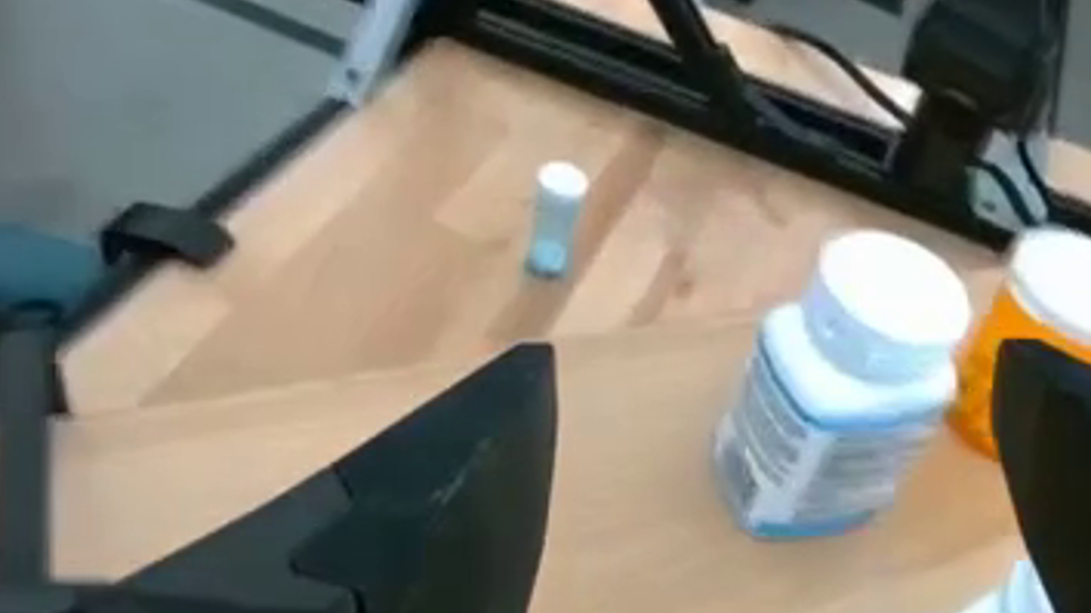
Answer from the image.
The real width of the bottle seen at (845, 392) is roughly 51 millimetres.
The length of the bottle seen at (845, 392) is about 88 millimetres.
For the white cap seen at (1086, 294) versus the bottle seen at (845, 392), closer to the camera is the bottle.
